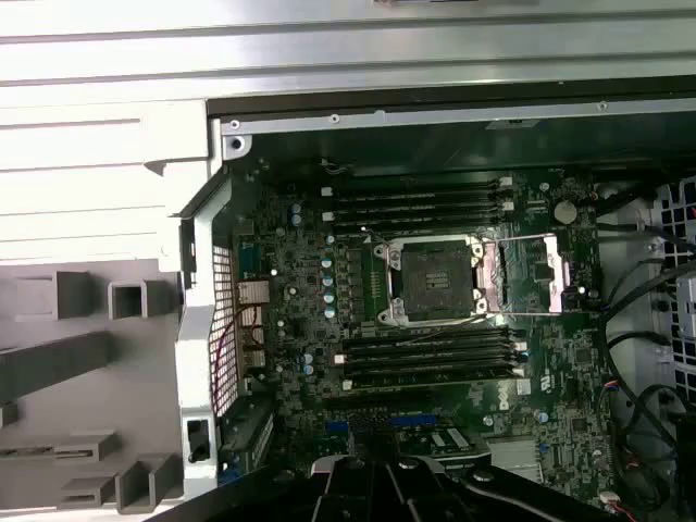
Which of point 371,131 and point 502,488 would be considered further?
point 371,131

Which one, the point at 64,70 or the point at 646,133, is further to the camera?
the point at 64,70

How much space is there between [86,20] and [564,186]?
1.474 feet

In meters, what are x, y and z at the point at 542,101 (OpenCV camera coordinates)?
(0.100, -0.083, 0.218)

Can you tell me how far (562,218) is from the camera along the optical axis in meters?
0.36

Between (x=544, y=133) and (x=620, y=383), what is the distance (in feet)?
0.76

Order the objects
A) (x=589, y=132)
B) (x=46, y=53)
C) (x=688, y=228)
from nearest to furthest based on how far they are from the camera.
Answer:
(x=589, y=132) < (x=688, y=228) < (x=46, y=53)

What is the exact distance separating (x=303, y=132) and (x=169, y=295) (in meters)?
0.23

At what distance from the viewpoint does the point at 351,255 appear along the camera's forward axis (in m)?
0.36

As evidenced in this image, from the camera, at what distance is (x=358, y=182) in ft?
1.20

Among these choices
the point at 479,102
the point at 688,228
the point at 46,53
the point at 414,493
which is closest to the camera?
the point at 414,493

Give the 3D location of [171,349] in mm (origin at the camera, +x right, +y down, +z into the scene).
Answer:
(-151, 73, 373)

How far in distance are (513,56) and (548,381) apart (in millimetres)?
292

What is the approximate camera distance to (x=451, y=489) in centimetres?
10.6

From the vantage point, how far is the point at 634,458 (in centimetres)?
36.2

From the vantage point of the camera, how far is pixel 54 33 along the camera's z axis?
382 millimetres

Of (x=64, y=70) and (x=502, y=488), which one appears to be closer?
(x=502, y=488)

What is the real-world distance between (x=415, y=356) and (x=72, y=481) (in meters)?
0.31

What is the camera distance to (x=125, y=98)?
0.38 metres

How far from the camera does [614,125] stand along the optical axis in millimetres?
244

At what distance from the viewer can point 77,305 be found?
0.36 meters

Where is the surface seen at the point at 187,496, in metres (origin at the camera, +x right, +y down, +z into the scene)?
(-0.077, 0.112, 0.207)

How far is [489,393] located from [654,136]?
0.736 ft
